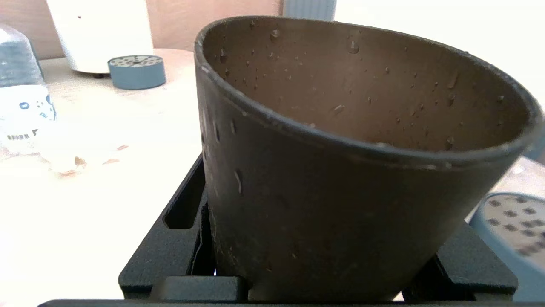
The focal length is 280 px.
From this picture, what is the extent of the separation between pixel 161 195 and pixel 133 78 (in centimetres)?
43.0

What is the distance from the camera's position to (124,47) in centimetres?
69.9

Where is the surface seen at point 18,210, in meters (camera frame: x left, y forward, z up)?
(0.295, 0.316, -0.063)

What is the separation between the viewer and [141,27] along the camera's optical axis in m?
0.711

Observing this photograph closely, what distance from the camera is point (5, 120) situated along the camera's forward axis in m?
0.368

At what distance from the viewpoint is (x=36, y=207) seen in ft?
1.057

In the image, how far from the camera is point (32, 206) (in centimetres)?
32.3

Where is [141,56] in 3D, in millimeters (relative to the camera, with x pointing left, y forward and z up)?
(343, 711, 259)

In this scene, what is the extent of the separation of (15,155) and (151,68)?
0.344 metres

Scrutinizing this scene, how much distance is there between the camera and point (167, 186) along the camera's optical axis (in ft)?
1.210

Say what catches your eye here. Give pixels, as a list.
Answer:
- cup (340, 192)

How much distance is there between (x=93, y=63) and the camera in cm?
67.0

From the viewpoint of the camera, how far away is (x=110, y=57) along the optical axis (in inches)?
26.91
